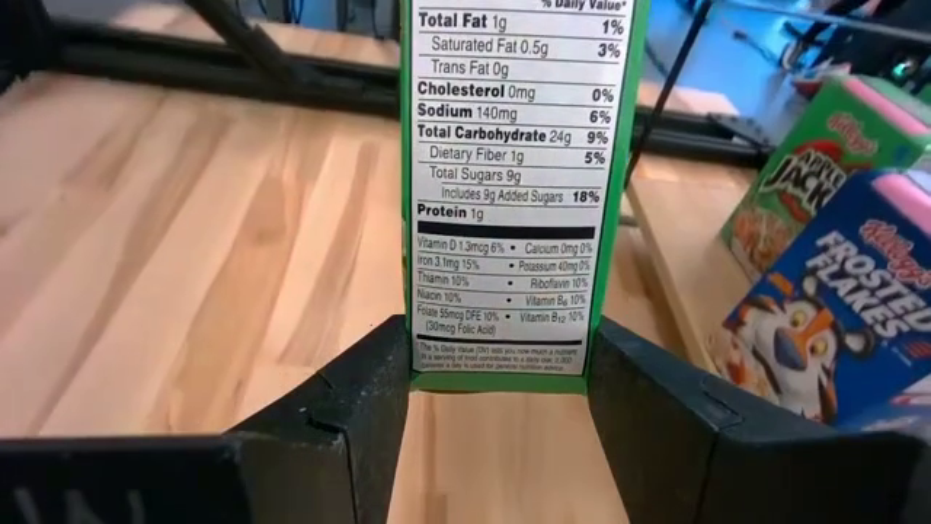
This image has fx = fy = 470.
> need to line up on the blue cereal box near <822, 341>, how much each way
Move the gripper 140 millimetres to the right and 46 millimetres down.
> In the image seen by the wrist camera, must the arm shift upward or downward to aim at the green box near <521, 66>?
Move up in the image.
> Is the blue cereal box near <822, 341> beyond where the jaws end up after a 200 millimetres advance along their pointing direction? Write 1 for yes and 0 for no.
0
